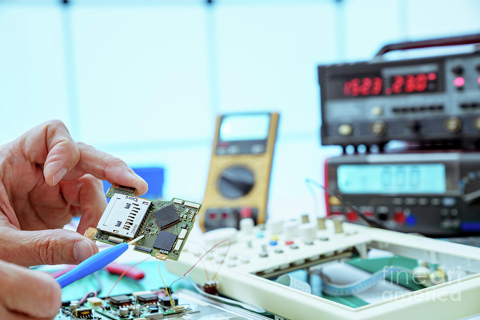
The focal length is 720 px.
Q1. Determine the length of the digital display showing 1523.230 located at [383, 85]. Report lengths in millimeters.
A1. My estimate is 133 mm.

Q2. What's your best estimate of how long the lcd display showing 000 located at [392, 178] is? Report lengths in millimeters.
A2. I'd say 127 mm.

